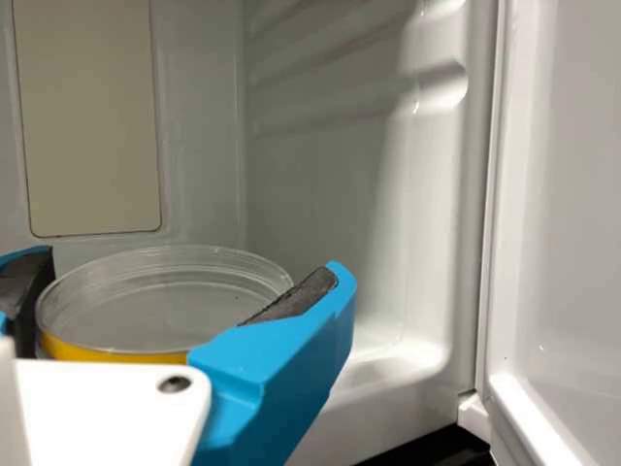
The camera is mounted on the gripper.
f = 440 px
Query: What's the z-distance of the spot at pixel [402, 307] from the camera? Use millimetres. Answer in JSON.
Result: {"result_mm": 249}
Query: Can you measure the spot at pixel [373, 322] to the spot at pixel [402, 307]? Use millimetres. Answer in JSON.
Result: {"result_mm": 28}
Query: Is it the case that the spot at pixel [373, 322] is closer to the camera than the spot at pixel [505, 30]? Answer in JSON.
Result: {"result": false}
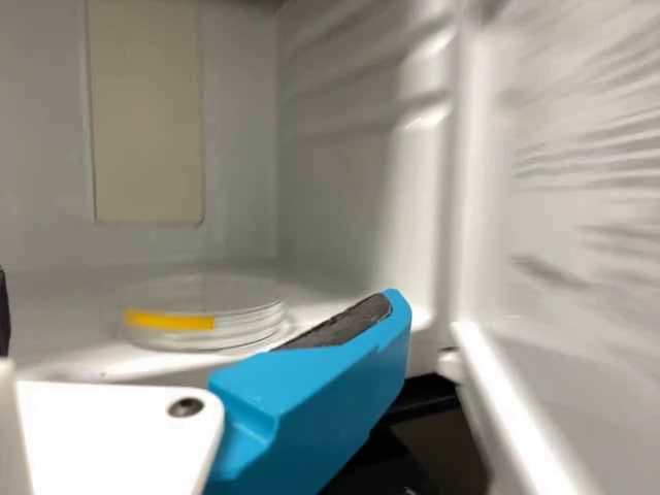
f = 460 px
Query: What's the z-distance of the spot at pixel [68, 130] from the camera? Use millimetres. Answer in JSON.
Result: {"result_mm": 397}
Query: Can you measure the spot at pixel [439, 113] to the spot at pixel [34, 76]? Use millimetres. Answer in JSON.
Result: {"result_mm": 329}
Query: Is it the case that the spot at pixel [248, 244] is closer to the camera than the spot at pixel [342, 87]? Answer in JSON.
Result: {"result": false}
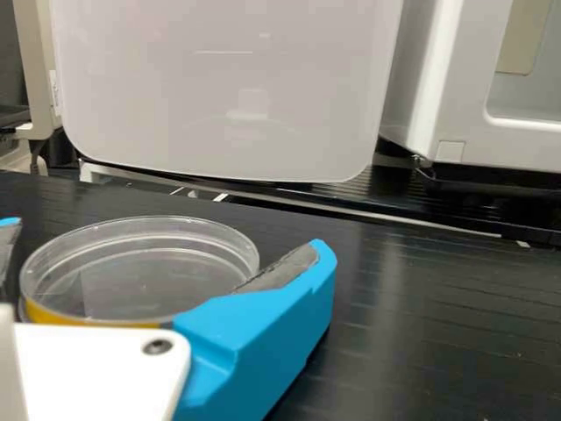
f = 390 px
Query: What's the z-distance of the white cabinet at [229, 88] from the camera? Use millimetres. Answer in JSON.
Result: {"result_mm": 329}
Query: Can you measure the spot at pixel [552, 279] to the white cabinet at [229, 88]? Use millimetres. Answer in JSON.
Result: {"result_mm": 265}
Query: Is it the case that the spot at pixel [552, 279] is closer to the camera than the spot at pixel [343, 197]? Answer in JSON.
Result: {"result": true}
